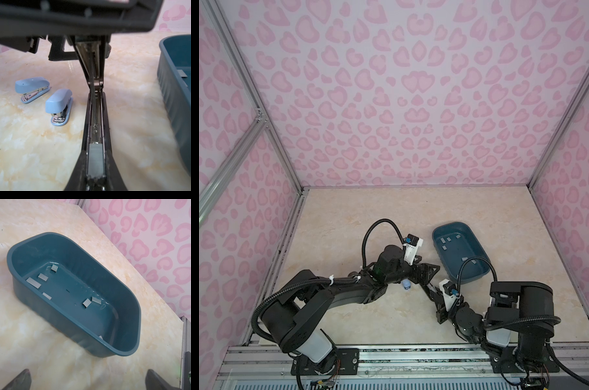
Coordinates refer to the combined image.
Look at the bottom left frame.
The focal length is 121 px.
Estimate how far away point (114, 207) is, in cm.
56.0
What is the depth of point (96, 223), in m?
0.635
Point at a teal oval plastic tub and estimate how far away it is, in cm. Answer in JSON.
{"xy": [96, 273], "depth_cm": 28.4}
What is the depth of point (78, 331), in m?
0.178
